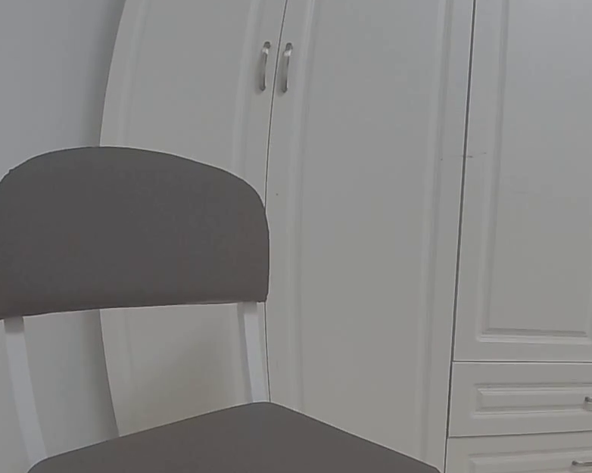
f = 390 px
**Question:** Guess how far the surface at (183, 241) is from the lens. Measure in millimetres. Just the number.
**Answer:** 584

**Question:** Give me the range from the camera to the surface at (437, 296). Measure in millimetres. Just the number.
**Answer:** 784

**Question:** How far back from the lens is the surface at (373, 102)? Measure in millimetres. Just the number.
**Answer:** 833

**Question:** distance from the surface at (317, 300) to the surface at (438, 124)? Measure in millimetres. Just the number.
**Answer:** 442

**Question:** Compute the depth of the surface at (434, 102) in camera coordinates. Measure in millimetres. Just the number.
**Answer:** 810

